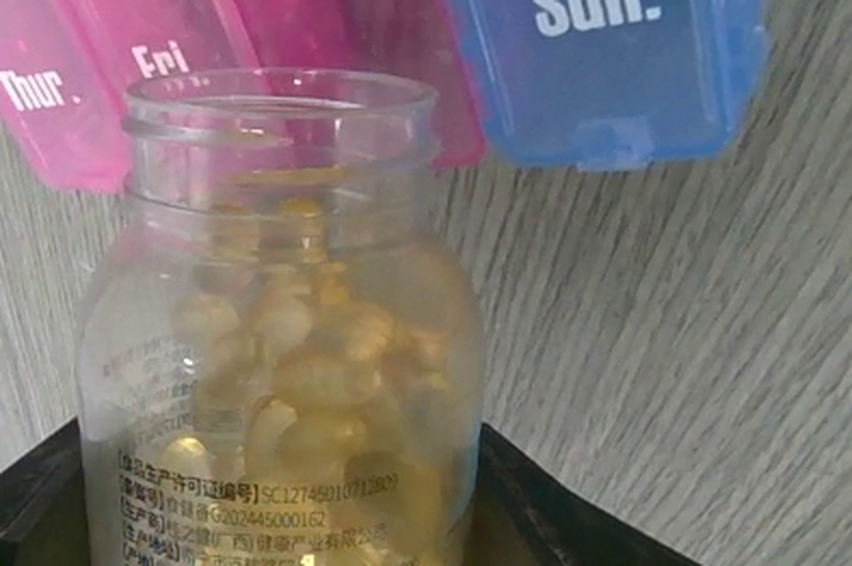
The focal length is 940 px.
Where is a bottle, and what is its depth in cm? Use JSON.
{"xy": [277, 342], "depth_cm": 9.4}
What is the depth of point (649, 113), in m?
0.098
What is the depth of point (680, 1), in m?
0.090
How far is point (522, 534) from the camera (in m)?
0.094
